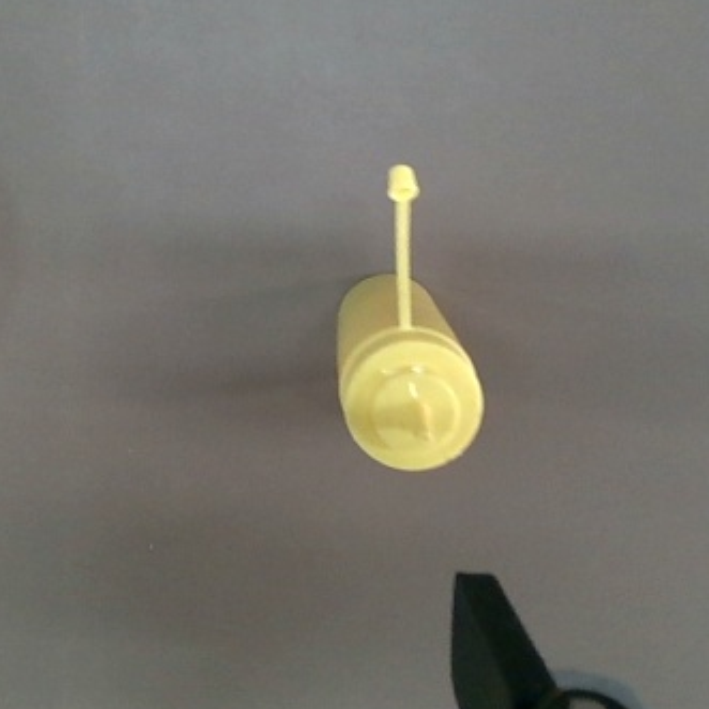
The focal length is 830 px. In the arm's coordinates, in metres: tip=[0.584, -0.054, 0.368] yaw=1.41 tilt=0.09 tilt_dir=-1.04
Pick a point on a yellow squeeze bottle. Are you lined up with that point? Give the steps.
Yellow squeeze bottle: at (410, 393)
Where the gripper would land: (286, 285)
Error right in the image ≈ 0.060 m
Error up in the image ≈ -0.021 m
Image right, in the arm's axes = (cos(yaw), sin(yaw)) = (cos(1.41), sin(1.41)) = (0.160, 0.987)
Image up, in the arm's axes = (-sin(yaw), cos(yaw)) = (-0.987, 0.160)
Move = error right × image right + error up × image up = 0.060 × (0.160, 0.987) + (-0.021) × (-0.987, 0.160) = (0.030, 0.056) m
Goal = tip + move = (0.584, -0.054) + (0.030, 0.056) = (0.614, 0.002) m
Length of the move = √(0.030² + 0.056²) = 0.064 m
Lined up (within 0.02 m)? 0.064 ≥ 0.02, so no
